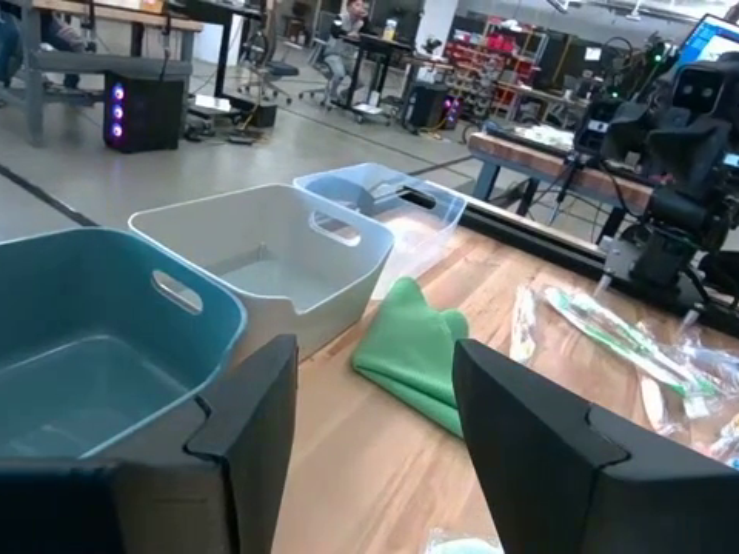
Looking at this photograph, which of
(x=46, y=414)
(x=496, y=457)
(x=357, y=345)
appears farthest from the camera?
(x=357, y=345)

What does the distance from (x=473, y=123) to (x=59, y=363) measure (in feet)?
19.383

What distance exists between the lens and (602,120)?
581 millimetres

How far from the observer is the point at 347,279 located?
47.5 cm

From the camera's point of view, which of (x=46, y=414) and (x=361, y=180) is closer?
(x=46, y=414)

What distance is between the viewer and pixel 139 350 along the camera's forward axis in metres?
0.328

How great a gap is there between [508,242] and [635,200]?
104.7cm

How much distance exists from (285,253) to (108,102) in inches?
132.61

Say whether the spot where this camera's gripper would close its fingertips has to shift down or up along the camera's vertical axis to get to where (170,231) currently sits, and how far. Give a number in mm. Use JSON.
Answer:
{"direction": "up", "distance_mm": 55}

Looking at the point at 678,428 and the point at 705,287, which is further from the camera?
the point at 705,287

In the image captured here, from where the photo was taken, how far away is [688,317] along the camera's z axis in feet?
2.151

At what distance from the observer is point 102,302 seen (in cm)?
32.7

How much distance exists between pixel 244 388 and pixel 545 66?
5.971 meters

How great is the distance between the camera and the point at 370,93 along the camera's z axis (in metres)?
6.020

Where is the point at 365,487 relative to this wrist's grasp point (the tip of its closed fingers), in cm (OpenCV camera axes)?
(-0.4, 10.3, 18.1)

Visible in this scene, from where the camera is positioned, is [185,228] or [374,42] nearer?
[185,228]

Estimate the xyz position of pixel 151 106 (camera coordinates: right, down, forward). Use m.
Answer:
(-1.507, -1.177, 3.331)

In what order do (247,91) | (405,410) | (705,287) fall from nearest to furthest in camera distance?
1. (405,410)
2. (705,287)
3. (247,91)

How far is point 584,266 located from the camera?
0.724 metres

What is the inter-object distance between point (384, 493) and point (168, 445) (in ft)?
0.837

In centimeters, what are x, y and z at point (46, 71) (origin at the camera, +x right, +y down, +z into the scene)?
(-202.1, -129.1, 295.7)

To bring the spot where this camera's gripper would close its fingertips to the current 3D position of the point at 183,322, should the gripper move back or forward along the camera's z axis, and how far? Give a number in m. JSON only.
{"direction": "forward", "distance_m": 0.197}

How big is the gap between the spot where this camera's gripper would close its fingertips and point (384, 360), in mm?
280

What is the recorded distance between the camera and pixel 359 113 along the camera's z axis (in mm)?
5971

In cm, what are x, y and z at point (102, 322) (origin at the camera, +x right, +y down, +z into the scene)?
(-18.6, 3.2, 33.2)

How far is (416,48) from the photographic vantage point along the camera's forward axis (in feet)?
17.917

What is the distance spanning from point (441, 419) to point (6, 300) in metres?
0.289
